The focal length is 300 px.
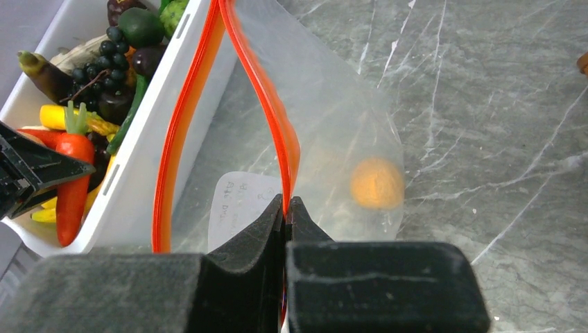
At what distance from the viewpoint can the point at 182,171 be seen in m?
0.46

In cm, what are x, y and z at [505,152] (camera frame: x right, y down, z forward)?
(23.7, -1.4, 34.2)

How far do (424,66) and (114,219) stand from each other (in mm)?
441

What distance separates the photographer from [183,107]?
0.16 metres

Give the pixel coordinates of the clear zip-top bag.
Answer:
(333,118)

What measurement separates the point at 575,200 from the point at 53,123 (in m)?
0.68

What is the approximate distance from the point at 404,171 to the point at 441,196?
5.2 centimetres

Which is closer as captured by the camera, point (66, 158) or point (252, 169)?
point (66, 158)

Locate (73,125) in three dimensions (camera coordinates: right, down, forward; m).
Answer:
(-0.292, -0.051, 0.386)

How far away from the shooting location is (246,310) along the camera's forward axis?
5.6cm

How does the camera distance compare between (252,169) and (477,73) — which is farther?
(252,169)

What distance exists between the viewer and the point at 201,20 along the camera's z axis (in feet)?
1.30

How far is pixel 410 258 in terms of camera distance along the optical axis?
34mm

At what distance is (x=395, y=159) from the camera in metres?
0.38

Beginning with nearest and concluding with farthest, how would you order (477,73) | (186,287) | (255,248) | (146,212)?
(186,287) → (255,248) → (477,73) → (146,212)

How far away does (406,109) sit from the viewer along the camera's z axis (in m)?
0.40

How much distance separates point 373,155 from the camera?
15.61 inches

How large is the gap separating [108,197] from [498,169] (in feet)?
1.45
